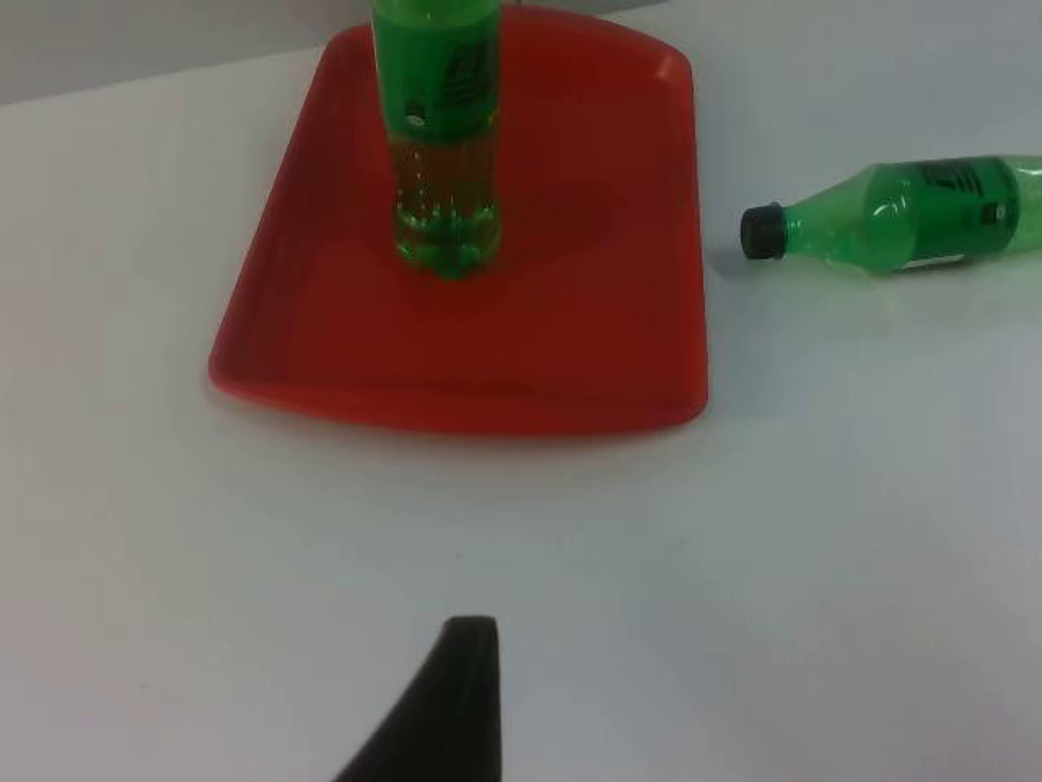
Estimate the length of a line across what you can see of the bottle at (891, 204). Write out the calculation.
Physical size ≈ 5.7 cm
Endpoints: (888, 166), (897, 269)
Size in the image = √((897 − 888)² + (269 − 166)²) = 103 px
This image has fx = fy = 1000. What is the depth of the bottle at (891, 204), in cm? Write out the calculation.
Depth = focal length × physical size ÷ size in the image = 1000 × 5.7 ÷ 103 = 55.3 cm
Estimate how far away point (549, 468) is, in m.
0.487
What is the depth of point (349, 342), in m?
0.532
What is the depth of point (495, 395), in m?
0.500
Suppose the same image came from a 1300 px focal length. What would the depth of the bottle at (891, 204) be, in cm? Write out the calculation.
Depth = focal length × physical size ÷ size in the image = 1300 × 5.7 ÷ 103 = 71.9 cm
